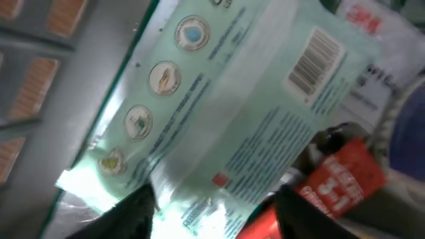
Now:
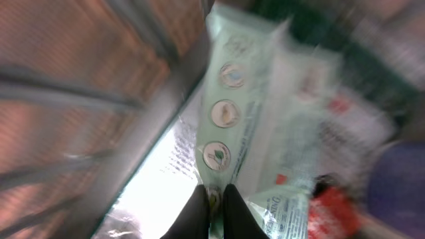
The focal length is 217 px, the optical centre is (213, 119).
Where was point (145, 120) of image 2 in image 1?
[80, 67]
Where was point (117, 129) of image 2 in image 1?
[24, 81]
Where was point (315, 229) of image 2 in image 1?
[327, 193]
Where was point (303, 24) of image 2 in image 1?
out of view
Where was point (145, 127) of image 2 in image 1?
[82, 78]
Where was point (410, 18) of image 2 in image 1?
out of view
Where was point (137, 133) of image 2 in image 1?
[72, 87]
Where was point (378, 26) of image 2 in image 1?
out of view
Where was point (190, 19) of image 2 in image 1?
out of view
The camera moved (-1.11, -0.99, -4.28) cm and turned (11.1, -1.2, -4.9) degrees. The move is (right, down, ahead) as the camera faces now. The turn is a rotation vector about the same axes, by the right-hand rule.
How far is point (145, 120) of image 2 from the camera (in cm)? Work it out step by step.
Same point in image 1: (80, 67)
Lens distortion: small
Corrected for the turn = (80, 67) rotated by (-11.1, 1.2, 4.9) degrees = (93, 100)
Shift in x = 93 - 145 = -52 px
Pixels from centre = 93 - 213 = -120 px
Depth = (focal length * move right - pixels from centre * move ahead) / shift = (217 * (-1.11) - (-120) * (-4.28)) / (-52) = (-240.87 - 513.6) / (-52) = -754.47 / (-52) = 14.5 cm
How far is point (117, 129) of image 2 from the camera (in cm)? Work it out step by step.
Same point in image 1: (24, 81)
Lens distortion: small
Corrected for the turn = (24, 81) rotated by (-11.1, 1.2, 4.9) degrees = (38, 109)
Shift in x = 38 - 117 = -79 px
Pixels from centre = 38 - 213 = -175 px
Depth = (focal length * move right - pixels from centre * move ahead) / shift = (217 * (-1.11) - (-175) * (-4.28)) / (-79) = (-240.87 - 749) / (-79) = -989.87 / (-79) = 12.5 cm
